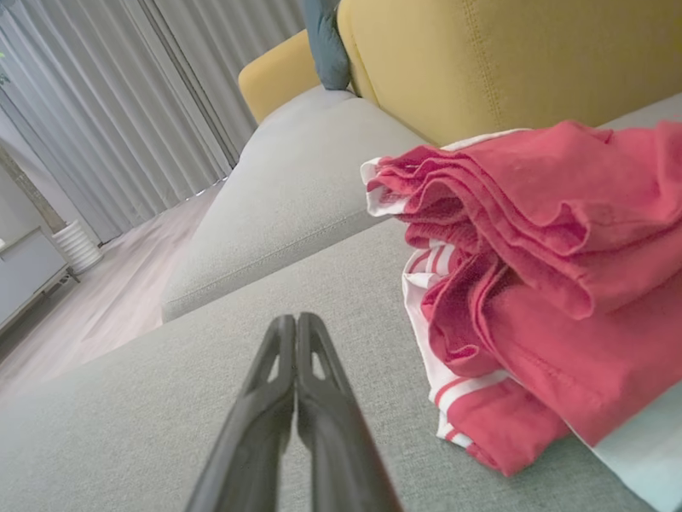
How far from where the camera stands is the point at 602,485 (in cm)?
15.9

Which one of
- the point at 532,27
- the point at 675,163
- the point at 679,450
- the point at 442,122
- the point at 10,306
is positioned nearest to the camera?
the point at 679,450

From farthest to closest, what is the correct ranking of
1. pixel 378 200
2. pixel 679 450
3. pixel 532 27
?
pixel 532 27
pixel 378 200
pixel 679 450

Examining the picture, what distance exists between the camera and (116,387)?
0.390 metres

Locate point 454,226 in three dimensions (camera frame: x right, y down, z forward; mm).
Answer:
(60, -15, 236)

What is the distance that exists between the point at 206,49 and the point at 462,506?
383.6 centimetres

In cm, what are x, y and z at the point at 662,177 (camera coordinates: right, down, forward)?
(13.2, -3.2, 18.9)

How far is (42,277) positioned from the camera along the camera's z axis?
2.592 metres

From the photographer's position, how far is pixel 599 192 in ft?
0.628

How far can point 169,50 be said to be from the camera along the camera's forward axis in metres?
3.368

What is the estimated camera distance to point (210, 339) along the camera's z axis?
386 mm

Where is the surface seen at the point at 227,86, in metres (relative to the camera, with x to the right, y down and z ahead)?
(-0.941, -1.391, 3.512)

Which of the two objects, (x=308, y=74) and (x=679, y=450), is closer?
(x=679, y=450)

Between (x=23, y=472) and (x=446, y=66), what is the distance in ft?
2.181

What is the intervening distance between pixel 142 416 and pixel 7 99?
433.5 cm

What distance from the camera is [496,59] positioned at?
1.723 feet

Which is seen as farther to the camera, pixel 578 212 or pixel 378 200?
pixel 378 200

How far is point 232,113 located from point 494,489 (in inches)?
149.16

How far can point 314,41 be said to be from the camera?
71.20 inches

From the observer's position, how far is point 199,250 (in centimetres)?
76.2

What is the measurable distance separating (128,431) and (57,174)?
166.60 inches

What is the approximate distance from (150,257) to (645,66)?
2.581m

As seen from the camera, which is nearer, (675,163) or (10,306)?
(675,163)
